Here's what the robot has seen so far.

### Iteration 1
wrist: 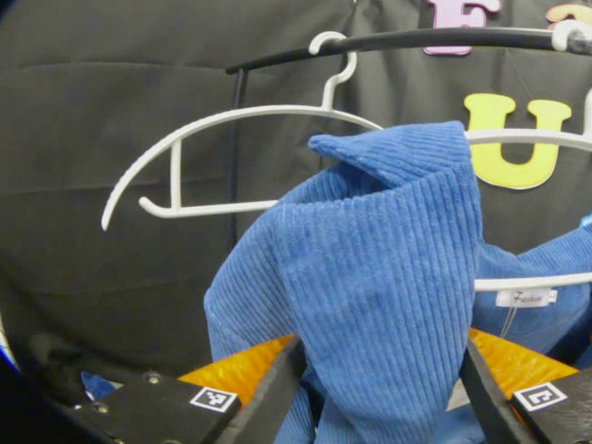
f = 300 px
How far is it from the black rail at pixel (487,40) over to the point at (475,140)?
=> 11.7 centimeters.
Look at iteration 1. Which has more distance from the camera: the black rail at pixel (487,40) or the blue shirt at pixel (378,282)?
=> The black rail.
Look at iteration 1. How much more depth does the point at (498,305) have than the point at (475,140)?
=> 4.2 centimeters.

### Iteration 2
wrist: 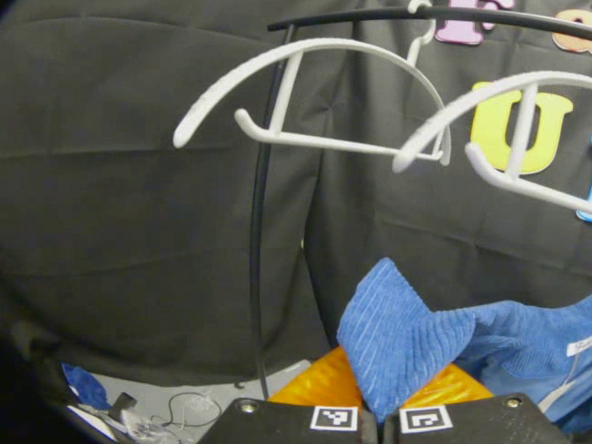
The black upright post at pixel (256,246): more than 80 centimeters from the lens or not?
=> No.
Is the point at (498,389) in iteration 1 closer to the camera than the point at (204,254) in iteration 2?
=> Yes.
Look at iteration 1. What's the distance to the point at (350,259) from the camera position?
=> 9.4 centimeters.
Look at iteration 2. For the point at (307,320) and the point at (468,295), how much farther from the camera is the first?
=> 45.0 centimeters.
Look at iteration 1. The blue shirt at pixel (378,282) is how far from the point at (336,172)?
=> 5.9 centimeters.
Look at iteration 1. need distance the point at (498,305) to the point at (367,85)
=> 104.0 centimeters.
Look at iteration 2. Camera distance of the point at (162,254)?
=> 83.6 centimeters.
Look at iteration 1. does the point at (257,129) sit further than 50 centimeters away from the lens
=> Yes.
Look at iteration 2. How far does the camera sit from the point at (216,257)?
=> 94.8 centimeters.
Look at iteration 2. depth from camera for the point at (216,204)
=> 88.4 centimeters.
